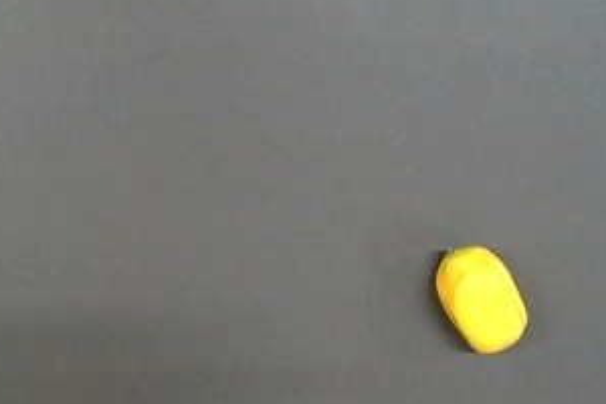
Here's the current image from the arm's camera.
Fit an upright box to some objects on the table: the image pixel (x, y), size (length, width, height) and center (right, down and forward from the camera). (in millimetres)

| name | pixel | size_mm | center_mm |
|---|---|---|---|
| yellow oval object | [475, 289] | [73, 50, 43] | [125, 68, 569] |

